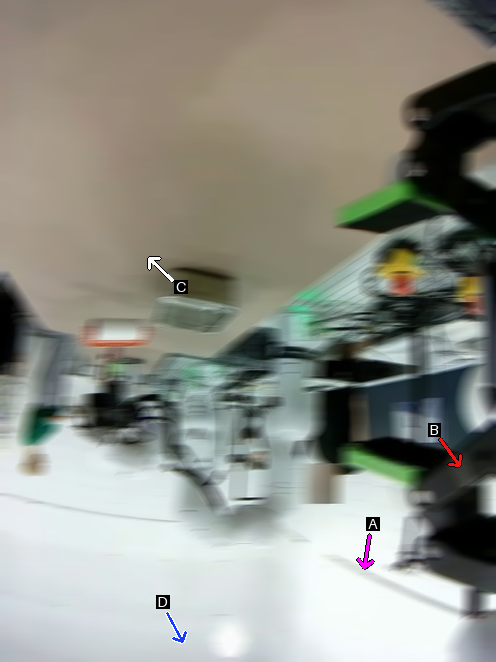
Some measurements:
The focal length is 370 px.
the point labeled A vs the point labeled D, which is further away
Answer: The point labeled D.
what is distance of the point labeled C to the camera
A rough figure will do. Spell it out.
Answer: Two feet.
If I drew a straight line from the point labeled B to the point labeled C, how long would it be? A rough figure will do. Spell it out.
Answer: Two feet.
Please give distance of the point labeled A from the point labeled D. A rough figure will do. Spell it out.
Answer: Seven feet.
